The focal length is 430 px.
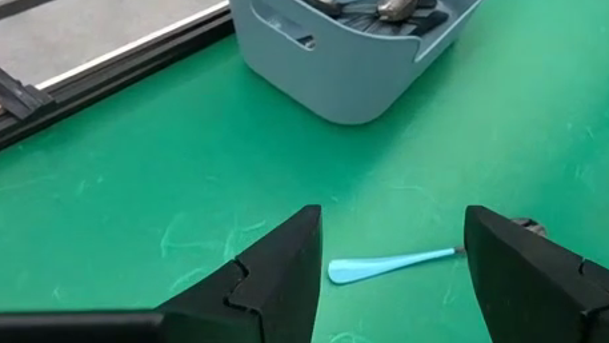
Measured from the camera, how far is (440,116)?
39.6 cm

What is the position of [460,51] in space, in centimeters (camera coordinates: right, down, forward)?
(17.1, -13.2, 45.2)

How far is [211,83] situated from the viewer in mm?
387

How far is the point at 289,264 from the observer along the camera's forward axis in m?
0.075

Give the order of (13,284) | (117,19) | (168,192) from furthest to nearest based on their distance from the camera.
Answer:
(117,19)
(168,192)
(13,284)

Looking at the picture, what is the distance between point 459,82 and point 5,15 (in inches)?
66.36

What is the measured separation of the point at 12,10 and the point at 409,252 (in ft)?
5.809

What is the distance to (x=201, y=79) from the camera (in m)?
0.389

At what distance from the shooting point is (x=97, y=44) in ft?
4.984

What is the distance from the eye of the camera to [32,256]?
11.56 inches

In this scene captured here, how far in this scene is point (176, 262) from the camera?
29.9cm

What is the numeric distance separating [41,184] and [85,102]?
7.4 centimetres

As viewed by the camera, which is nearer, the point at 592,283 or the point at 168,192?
the point at 592,283

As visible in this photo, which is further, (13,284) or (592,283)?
(13,284)

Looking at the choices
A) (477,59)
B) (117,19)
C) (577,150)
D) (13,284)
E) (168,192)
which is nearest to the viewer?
(13,284)

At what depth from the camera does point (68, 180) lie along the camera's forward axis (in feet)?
1.062

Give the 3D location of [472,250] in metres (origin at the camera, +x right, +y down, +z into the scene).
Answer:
(0.039, 0.019, 0.098)

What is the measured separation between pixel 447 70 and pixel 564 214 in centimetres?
18.2

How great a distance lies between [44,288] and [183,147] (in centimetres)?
12.7

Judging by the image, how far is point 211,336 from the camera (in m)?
0.047

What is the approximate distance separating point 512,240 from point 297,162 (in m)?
0.275

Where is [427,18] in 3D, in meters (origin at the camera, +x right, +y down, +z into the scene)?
(0.134, -0.167, 0.452)

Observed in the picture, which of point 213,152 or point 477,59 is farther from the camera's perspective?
point 477,59
